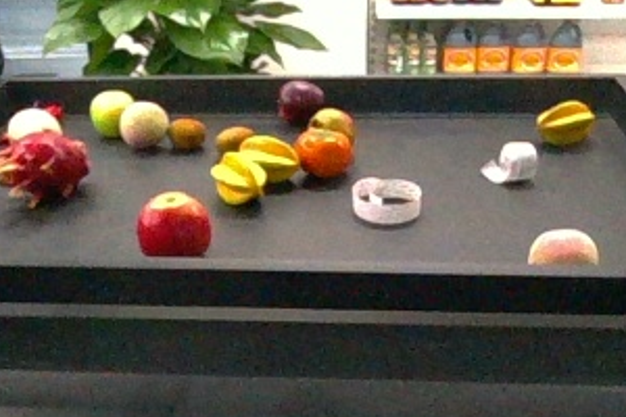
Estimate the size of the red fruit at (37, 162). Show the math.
Physical span ≈ 11.4 cm
Opposite edges: (10, 144), (76, 188)
Apparent span = √((76 - 10)² + (188 - 144)²) = 79 px
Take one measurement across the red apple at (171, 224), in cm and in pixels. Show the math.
Physical span ≈ 8.8 cm
Opposite edges: (138, 224), (209, 224)
Apparent span = 209 - 138 = 71 px
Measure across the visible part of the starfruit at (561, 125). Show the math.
Physical span ≈ 8.5 cm
Opposite edges: (540, 134), (592, 113)
Apparent span = √((592 - 540)² + (134 - 113)²) = 56 px
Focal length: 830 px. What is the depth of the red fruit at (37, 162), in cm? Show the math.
Distance from the camera = focal length × physical span / apparent span = 830 × 11.4 / 79 = 119.8 cm
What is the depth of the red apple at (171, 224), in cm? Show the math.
Distance from the camera = focal length × physical span / apparent span = 830 × 8.8 / 71 = 102.9 cm
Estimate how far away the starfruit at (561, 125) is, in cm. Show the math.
Distance from the camera = focal length × physical span / apparent span = 830 × 8.5 / 56 = 126.0 cm
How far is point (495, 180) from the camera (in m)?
1.239
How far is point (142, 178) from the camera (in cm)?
129.4
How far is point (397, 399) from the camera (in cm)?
80.7
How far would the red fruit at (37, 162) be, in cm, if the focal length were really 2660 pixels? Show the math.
Distance from the camera = focal length × physical span / apparent span = 2660 × 11.4 / 79 = 383.8 cm
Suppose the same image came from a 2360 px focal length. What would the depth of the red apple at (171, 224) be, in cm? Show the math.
Distance from the camera = focal length × physical span / apparent span = 2360 × 8.8 / 71 = 292.5 cm
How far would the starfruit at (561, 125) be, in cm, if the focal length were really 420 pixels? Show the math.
Distance from the camera = focal length × physical span / apparent span = 420 × 8.5 / 56 = 63.8 cm
